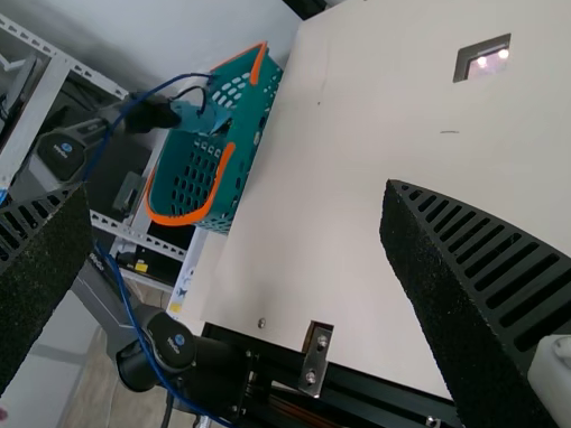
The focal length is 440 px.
| the point at [132, 66] z-depth | 135.2 centimeters |
| the point at [405, 372] camera depth | 44.3 centimeters |
| Euclidean distance the point at [251, 146] to the point at [502, 65] | 43.1 centimeters |
